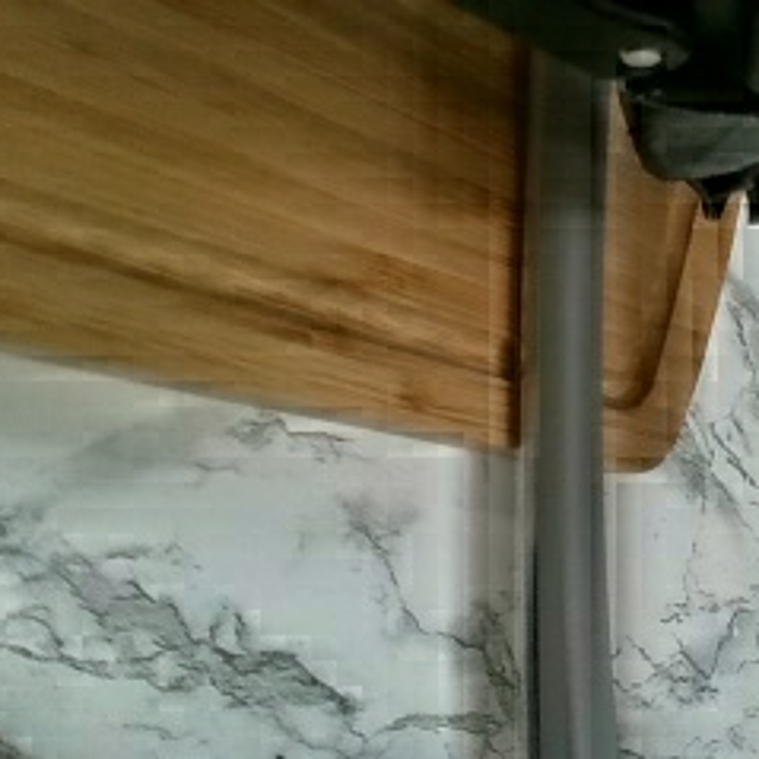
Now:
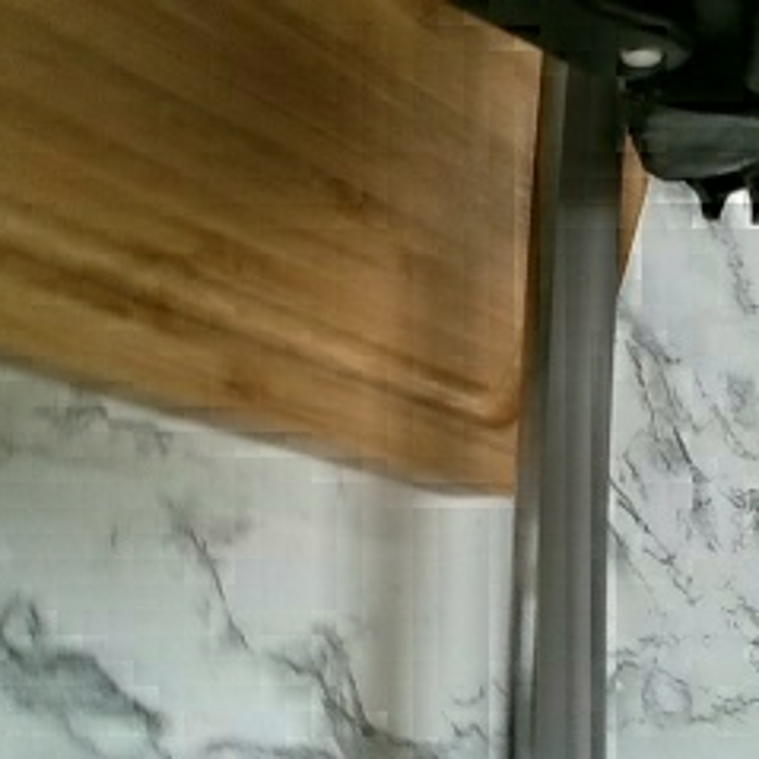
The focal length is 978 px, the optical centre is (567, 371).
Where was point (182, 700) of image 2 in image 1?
[369, 683]
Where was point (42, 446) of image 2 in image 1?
[234, 464]
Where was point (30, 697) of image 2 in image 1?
[243, 694]
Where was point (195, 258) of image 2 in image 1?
[363, 280]
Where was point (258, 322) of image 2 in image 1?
[421, 334]
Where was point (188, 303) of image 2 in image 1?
[361, 323]
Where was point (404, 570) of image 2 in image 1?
hidden
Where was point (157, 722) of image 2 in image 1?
[350, 706]
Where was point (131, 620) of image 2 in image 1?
[322, 615]
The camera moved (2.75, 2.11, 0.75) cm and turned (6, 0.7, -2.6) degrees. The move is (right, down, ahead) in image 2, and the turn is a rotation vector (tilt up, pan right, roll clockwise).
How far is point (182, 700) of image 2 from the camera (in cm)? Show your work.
In image 1: (369, 683)
Lens distortion: small
Without the rotation = (369, 683) rotated by (-6, -0.7, 2.6) degrees = (331, 791)
Shift in x = 331 − 182 = 149 px
Pixels from centre = 331 − 567 = -236 px
Depth = (focal length × move right − pixels from centre × move ahead) / shift = (978 × 2.75 − (-236) × 0.75) / 149 = (2689.5 − (-177)) / 149 = 2866.5 / 149 = 19.2 cm
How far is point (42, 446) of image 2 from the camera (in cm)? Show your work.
In image 1: (234, 464)
Lens distortion: small
Without the rotation = (234, 464) rotated by (-6, -0.7, 2.6) degrees = (209, 553)
Shift in x = 209 − 42 = 167 px
Pixels from centre = 209 − 567 = -358 px
Depth = (focal length × move right − pixels from centre × move ahead) / shift = (978 × 2.75 − (-358) × 0.75) / 167 = (2689.5 − (-268.5)) / 167 = 2958 / 167 = 17.7 cm
